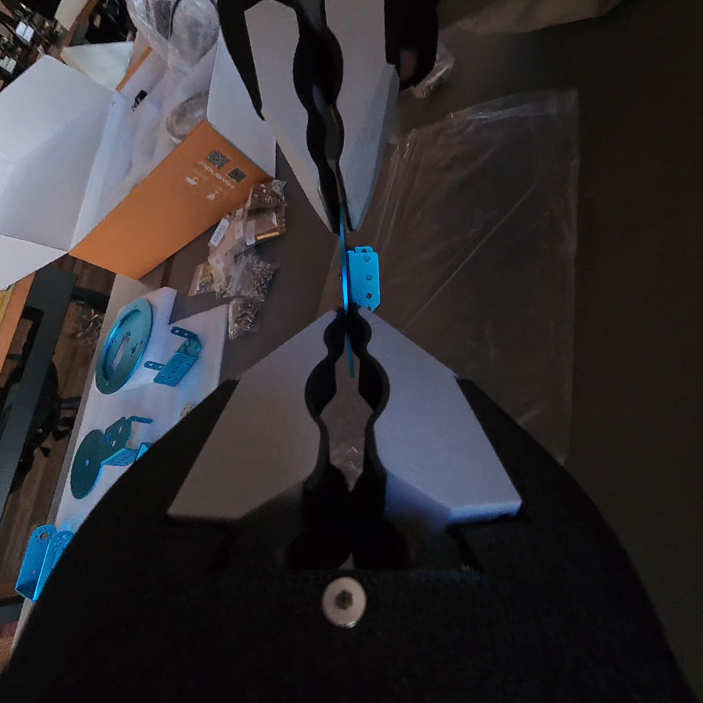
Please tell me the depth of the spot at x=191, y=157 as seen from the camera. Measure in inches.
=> 14.0 in
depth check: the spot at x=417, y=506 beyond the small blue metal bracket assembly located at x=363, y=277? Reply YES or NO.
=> NO
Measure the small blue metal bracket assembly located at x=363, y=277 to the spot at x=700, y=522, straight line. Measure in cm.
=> 16.5 cm
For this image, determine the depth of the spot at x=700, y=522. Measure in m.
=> 0.147 m
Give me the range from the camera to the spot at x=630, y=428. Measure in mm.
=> 168 mm
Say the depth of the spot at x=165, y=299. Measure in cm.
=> 43.9 cm
